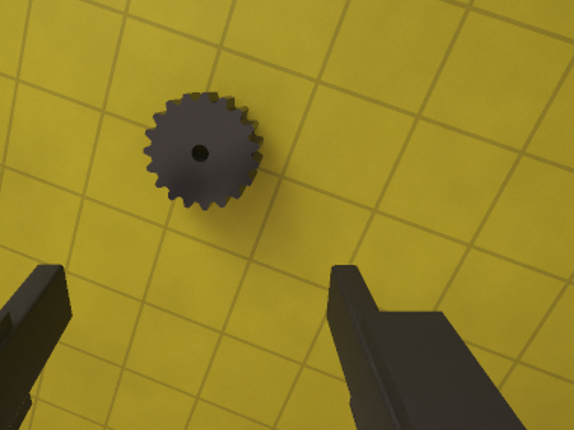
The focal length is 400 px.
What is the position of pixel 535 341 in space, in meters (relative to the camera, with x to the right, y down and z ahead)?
(0.106, 0.054, 0.195)

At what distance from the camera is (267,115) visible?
0.547 feet

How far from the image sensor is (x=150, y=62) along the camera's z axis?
0.527 ft

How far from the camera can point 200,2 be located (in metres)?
0.153

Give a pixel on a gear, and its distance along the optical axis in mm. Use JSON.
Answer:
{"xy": [188, 159], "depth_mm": 155}

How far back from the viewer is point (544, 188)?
0.569 feet

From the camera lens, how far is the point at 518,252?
182 millimetres

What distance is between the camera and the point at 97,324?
0.203 m

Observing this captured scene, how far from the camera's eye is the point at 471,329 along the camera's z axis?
0.638 feet

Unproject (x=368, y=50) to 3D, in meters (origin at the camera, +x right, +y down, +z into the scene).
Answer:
(0.031, -0.065, 0.158)

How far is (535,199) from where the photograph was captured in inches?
6.88
